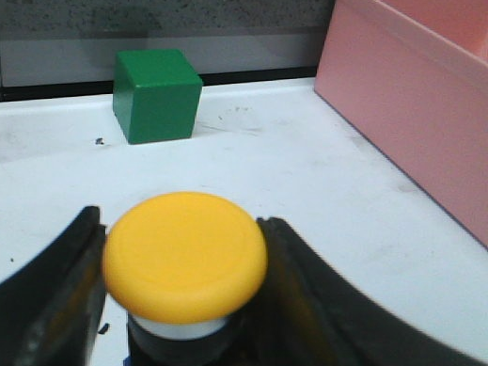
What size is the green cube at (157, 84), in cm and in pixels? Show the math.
Physical span ≈ 6.5 cm
Edge pixels: (157, 50), (157, 140)
Apparent span = 140 - 50 = 90 px
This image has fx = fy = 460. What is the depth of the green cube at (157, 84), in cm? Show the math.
Depth = focal length · physical span / apparent span = 460 · 6.5 / 90 = 33.2 cm
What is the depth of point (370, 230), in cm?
29.1
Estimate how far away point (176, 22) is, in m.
0.352
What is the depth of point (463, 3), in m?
0.445
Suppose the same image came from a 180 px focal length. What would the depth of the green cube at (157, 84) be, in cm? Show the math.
Depth = focal length · physical span / apparent span = 180 · 6.5 / 90 = 13.0 cm
